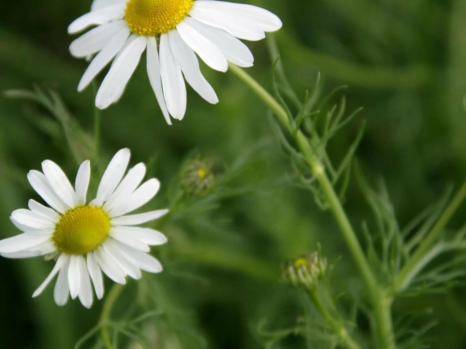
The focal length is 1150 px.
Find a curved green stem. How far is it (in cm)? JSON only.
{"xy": [320, 178], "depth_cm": 20.2}
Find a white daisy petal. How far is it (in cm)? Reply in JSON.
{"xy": [236, 18], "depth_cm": 20.0}
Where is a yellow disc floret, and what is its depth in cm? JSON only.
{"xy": [158, 5], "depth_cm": 20.2}
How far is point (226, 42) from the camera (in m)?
0.197
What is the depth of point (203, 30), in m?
0.202
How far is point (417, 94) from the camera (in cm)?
34.3
